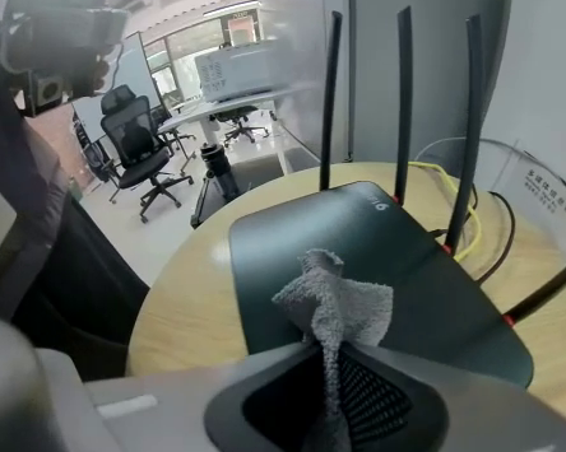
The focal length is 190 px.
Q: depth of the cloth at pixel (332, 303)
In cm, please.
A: ~9.5 cm
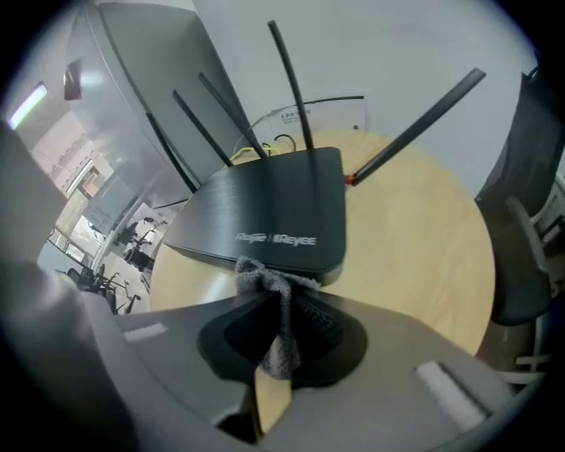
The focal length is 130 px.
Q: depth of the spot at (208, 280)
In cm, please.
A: ~14.5 cm
